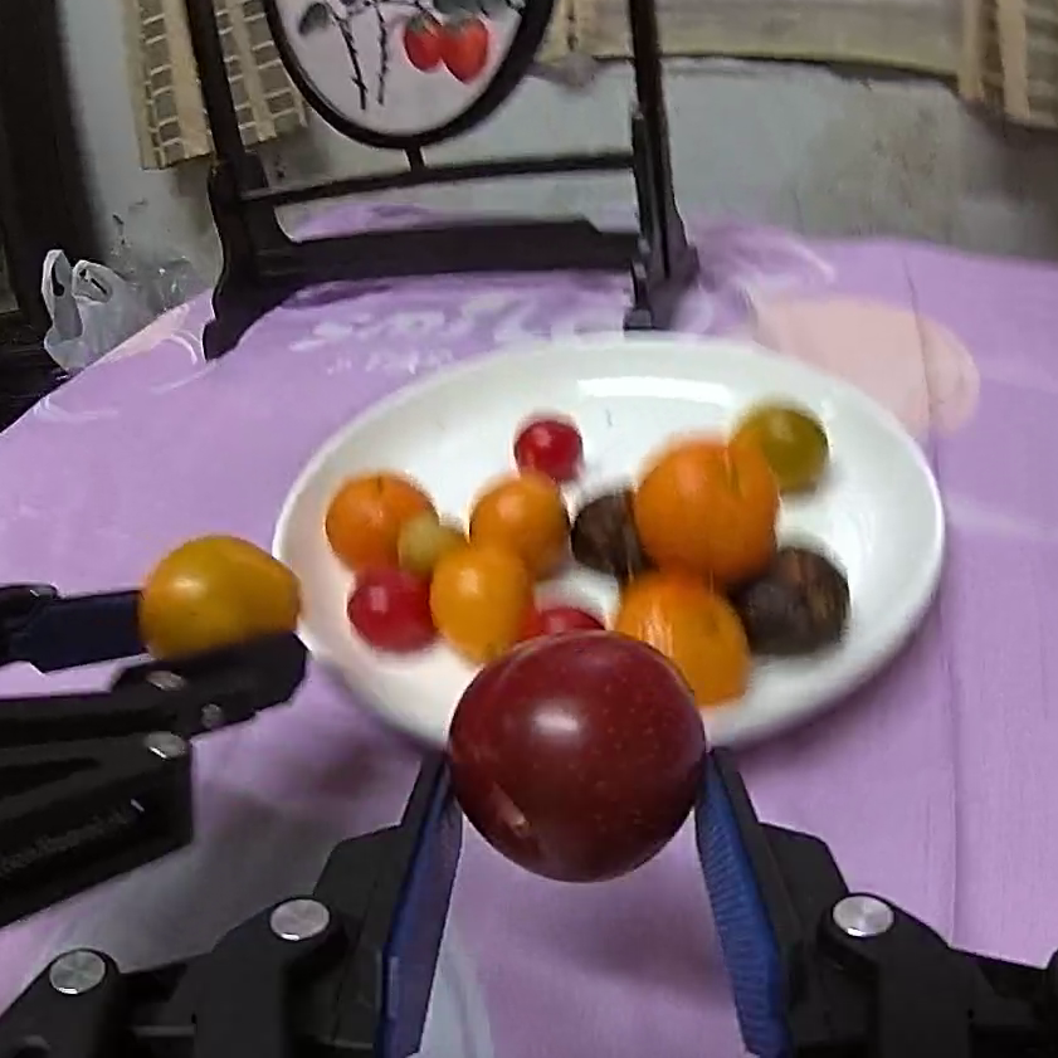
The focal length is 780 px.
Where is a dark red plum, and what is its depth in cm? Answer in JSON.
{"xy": [578, 756], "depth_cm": 10.3}
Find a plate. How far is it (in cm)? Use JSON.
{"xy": [895, 498], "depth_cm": 28.5}
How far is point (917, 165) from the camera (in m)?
0.88
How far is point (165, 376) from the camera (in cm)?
50.4
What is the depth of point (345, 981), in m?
0.07
